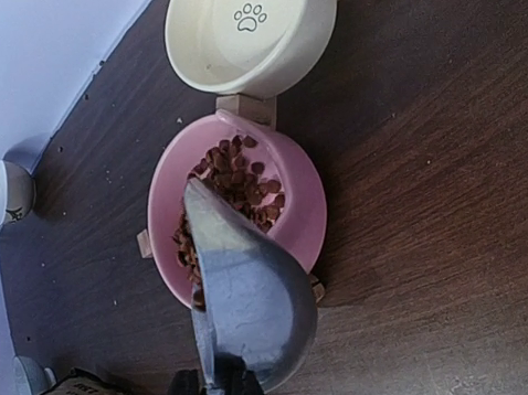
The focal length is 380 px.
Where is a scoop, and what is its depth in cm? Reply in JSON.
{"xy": [256, 326], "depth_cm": 9.1}
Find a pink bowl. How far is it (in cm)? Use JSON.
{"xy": [298, 228], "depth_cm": 18.8}
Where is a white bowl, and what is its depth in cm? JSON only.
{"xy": [252, 11], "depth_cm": 24.8}
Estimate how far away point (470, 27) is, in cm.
16.4
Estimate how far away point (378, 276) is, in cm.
20.4
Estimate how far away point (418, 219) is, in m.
0.189
